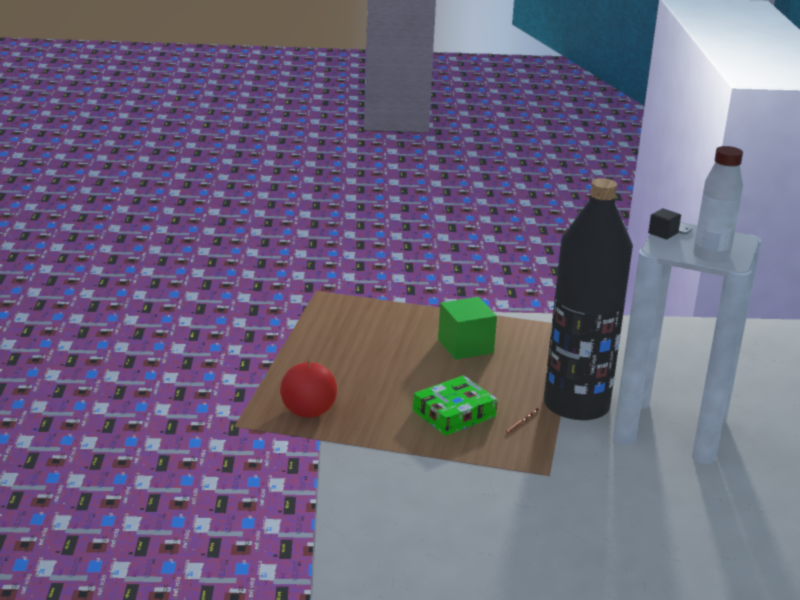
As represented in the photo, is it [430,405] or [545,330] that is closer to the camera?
[430,405]

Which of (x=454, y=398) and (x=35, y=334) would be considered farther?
(x=35, y=334)

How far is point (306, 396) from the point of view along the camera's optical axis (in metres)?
1.562

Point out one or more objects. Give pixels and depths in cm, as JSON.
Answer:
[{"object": "cube", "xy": [664, 223], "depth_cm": 149.3}, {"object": "box", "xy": [454, 405], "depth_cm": 158.8}]

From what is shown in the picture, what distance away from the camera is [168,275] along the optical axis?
3912 millimetres

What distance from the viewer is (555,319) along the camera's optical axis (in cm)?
158.9

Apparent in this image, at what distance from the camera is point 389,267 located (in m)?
4.025

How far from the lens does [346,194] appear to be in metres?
4.534

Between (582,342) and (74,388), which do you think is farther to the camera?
(74,388)

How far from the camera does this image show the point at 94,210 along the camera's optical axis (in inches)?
170.10

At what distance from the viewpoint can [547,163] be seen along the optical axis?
4884 mm

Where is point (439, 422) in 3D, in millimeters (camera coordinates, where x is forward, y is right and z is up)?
(1578, 49, -153)

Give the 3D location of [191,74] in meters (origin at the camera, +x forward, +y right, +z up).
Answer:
(5.674, -0.939, 1.015)

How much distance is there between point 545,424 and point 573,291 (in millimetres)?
183

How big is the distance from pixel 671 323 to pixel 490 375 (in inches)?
12.85

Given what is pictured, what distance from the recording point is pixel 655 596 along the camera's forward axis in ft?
4.355

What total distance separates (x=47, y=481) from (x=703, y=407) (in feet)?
6.190

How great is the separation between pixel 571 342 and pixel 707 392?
0.177 meters
